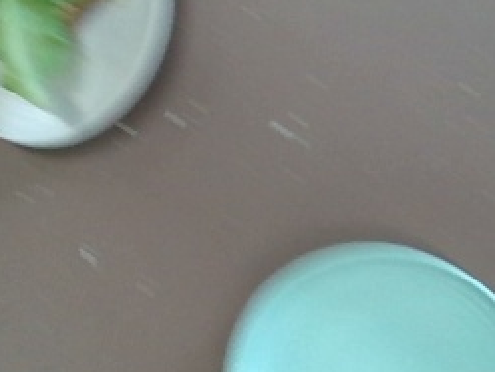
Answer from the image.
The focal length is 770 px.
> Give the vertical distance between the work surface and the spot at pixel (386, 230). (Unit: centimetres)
Its height is 0.0 cm.
